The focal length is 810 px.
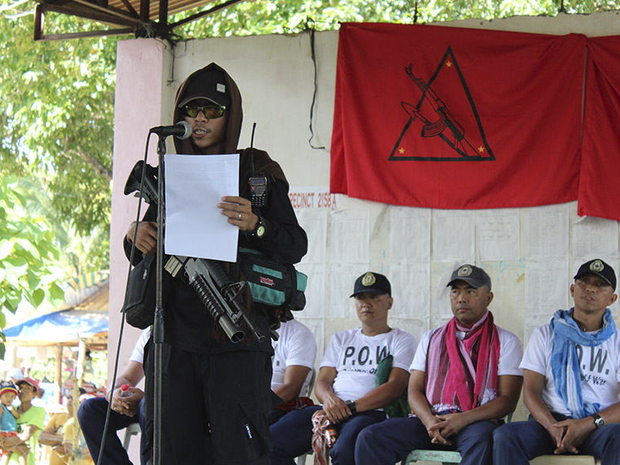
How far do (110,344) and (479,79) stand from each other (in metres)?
3.26

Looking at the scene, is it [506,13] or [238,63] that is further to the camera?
[506,13]

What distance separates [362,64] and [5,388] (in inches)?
194

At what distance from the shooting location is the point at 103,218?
12.4m

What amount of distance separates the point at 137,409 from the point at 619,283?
2.97 m

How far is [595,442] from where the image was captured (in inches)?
153

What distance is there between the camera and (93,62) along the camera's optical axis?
34.6 feet

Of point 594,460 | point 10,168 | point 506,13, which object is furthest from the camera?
point 10,168

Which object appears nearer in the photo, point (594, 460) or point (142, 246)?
point (142, 246)

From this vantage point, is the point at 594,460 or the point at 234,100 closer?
the point at 234,100

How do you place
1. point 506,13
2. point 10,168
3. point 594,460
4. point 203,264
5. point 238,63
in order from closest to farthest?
point 203,264 < point 594,460 < point 238,63 < point 506,13 < point 10,168

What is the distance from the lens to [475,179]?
17.2 feet

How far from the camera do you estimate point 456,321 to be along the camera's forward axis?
4616mm

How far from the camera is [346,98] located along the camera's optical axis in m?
5.52

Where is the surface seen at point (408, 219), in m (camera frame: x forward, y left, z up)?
(5.42, -0.65, 0.09)

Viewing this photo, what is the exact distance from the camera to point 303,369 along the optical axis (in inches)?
193

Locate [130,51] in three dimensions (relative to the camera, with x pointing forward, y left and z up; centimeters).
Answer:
(617, 136, 138)

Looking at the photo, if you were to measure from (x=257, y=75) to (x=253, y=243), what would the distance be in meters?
3.35

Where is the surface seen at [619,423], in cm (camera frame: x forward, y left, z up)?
(390, -148, -91)

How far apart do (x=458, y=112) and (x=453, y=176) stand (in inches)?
16.4

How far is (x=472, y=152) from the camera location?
5.26 metres

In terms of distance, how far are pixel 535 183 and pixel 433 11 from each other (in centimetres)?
540

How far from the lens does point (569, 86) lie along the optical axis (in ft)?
16.6
